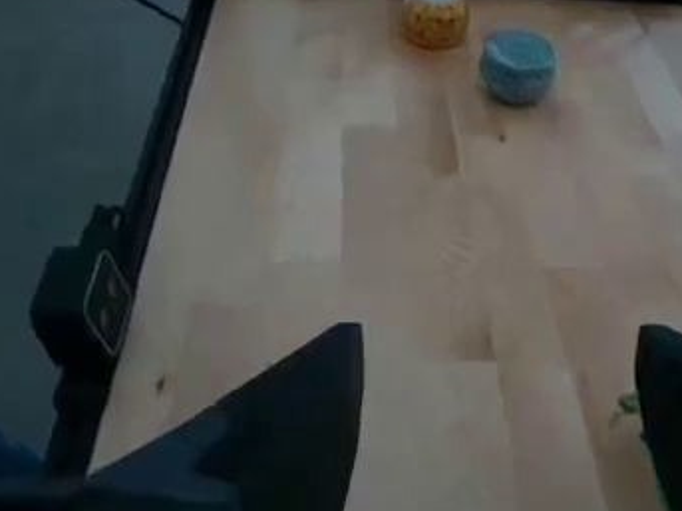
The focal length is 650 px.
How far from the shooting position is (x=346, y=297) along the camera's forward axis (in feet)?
1.298

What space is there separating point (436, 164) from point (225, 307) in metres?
0.190

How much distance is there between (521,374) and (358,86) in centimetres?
29.9

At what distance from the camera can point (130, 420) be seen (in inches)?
13.65

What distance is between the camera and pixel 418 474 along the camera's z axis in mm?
313

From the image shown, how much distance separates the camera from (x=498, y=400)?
34.0 centimetres

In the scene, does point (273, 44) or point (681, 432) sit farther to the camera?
point (273, 44)

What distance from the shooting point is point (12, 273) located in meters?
1.451

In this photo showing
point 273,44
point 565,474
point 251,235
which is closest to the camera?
point 565,474

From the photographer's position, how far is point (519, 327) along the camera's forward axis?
37.4 centimetres

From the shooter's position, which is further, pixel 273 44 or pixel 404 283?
pixel 273 44

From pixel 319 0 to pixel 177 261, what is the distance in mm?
347

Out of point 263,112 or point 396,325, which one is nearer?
point 396,325

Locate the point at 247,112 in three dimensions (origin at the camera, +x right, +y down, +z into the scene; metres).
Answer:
(-0.071, -0.113, 0.524)

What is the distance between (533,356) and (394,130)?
226mm

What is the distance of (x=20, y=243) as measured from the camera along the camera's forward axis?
1.506 m

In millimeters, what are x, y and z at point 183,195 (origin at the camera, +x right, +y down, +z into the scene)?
(-105, -41, 462)

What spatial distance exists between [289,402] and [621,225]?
0.413 m

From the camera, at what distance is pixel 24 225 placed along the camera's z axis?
5.057 ft

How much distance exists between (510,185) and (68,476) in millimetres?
325

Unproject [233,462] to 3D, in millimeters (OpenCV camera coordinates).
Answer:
(-10, 20, 65)

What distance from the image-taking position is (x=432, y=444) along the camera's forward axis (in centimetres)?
32.4

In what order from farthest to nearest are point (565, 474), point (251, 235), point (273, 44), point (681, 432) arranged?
point (273, 44) > point (251, 235) > point (565, 474) > point (681, 432)
